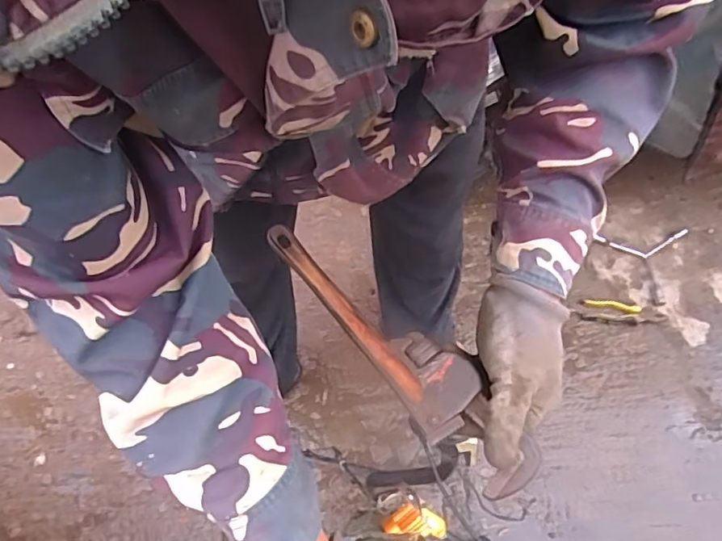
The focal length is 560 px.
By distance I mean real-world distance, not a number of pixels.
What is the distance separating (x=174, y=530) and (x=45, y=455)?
344mm

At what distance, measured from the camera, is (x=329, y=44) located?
0.747 feet

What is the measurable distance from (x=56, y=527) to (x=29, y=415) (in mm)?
262

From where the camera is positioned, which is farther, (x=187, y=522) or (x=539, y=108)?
(x=187, y=522)

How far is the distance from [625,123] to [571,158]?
0.05 metres

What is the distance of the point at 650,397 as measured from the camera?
47.63 inches

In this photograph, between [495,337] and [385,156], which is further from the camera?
[385,156]

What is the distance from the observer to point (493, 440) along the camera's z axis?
396 mm

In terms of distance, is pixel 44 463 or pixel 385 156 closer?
pixel 385 156

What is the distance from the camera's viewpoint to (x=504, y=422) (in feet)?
1.29

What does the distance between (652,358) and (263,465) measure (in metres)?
1.13

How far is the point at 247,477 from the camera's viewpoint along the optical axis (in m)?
0.38

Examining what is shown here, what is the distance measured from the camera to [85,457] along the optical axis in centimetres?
120.3

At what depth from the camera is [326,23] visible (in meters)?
0.22

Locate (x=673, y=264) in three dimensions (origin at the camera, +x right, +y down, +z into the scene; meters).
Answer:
(0.767, -0.015, 1.360)

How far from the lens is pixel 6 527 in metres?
1.14

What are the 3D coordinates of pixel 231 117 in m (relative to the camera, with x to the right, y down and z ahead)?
(-0.073, -0.086, 0.311)

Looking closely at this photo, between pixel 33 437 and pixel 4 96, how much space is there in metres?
1.21

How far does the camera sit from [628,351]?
125.8cm

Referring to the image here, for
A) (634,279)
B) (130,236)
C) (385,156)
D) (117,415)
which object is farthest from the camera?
(634,279)

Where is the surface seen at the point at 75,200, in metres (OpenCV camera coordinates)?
(-0.152, -0.037, 0.295)

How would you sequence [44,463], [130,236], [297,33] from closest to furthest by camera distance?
[297,33] → [130,236] → [44,463]

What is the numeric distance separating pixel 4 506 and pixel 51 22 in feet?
4.27
